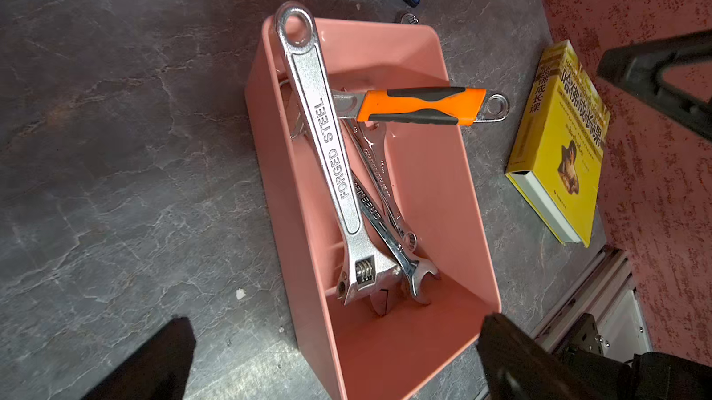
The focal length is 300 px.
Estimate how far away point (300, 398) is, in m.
0.237
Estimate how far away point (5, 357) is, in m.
0.160
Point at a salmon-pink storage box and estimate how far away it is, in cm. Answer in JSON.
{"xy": [374, 357], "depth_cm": 22.3}
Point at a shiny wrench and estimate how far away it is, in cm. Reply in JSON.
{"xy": [371, 272], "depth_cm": 25.6}
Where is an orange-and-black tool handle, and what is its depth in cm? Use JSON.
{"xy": [445, 105], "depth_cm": 23.7}
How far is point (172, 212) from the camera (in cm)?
21.0
